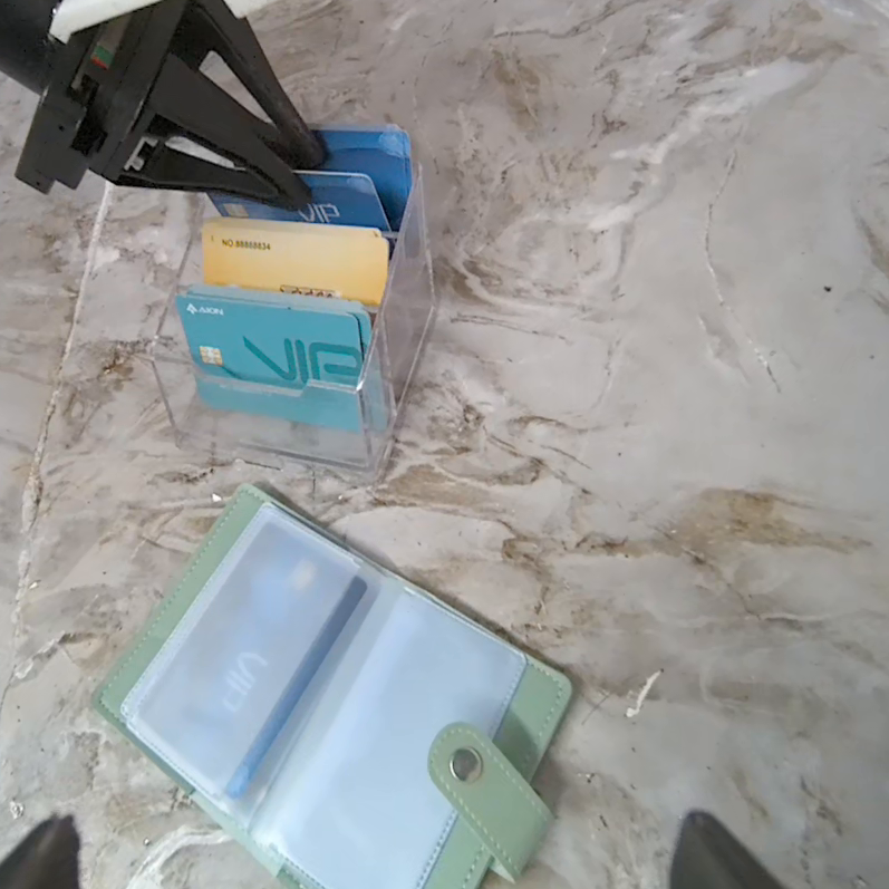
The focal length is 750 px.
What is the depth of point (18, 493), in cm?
36.8
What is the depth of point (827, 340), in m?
0.305
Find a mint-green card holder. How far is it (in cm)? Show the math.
Pixel: (350, 722)
Edges: (157, 608), (524, 866)
Span in pixels = √((524 − 157)² + (866 − 608)²) = 449 px
Real span ≈ 16.5 cm
Distance = focal length × real span / span in pixels = 750 × 16.5 / 449 = 27.6 cm
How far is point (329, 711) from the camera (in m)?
0.269
